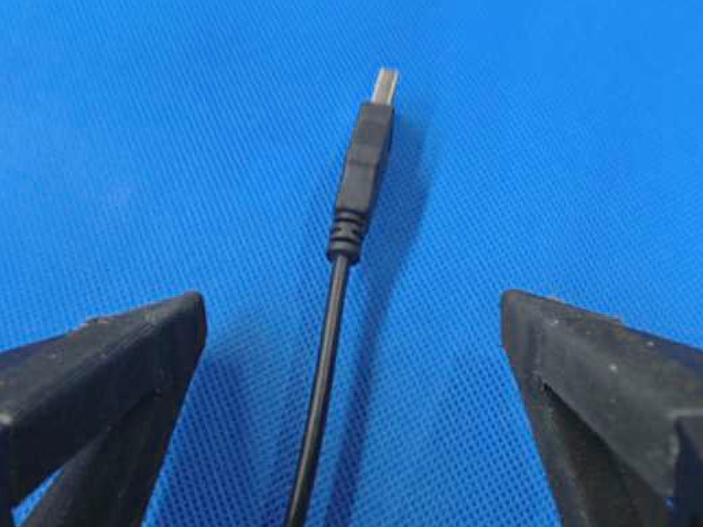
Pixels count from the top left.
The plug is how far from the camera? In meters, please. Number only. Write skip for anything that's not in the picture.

0.178

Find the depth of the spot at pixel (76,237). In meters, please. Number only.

0.180

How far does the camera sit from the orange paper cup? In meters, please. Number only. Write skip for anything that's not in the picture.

skip

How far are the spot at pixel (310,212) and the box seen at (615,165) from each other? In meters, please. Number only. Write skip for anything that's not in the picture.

skip

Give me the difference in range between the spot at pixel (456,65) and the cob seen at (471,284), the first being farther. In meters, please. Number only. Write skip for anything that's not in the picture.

skip

